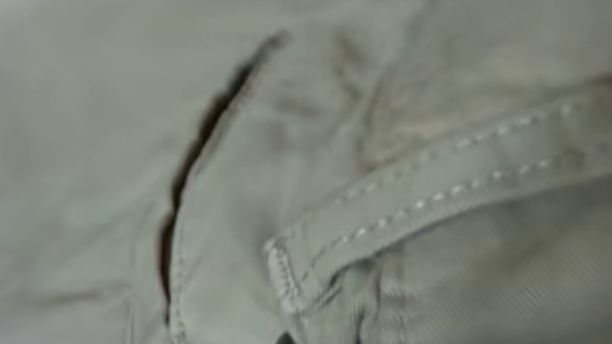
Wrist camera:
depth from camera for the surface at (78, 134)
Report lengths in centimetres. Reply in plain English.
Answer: 39 centimetres, roughly.
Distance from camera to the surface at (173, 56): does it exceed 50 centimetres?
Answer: No.
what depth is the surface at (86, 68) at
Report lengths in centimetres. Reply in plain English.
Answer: Looks like 38 centimetres.
